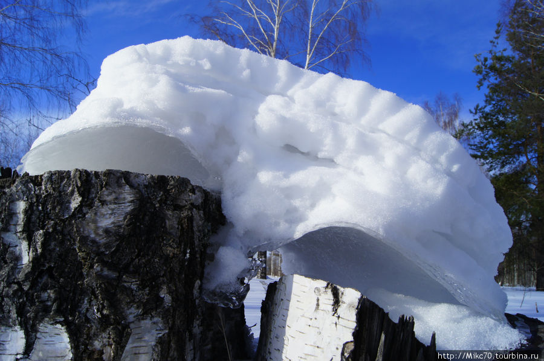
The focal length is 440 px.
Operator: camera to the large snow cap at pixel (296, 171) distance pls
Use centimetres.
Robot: Somewhere near 61 centimetres.
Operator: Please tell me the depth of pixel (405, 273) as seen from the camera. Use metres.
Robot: Maybe 0.71 metres.
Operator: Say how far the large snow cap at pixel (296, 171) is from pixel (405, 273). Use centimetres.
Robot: I'd say 27 centimetres.
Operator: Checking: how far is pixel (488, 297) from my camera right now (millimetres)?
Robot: 606 millimetres, roughly.
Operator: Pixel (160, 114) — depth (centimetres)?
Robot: It's about 59 centimetres away.
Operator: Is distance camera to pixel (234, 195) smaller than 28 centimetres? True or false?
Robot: false
